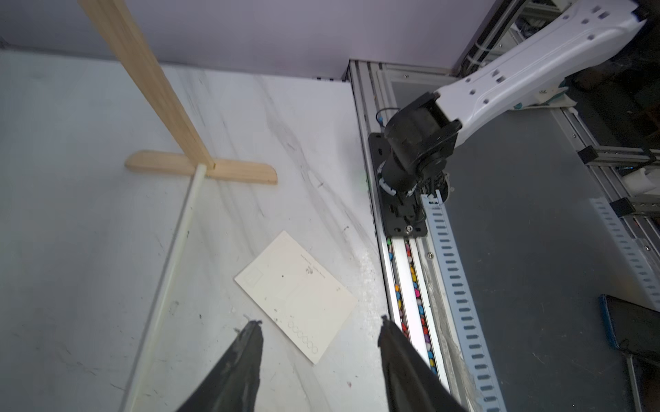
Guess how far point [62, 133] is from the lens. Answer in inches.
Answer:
14.4 inches.
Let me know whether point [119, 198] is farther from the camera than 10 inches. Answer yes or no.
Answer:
Yes.
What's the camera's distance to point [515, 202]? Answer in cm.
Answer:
44.1 centimetres.
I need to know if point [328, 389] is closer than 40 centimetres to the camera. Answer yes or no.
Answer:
Yes.
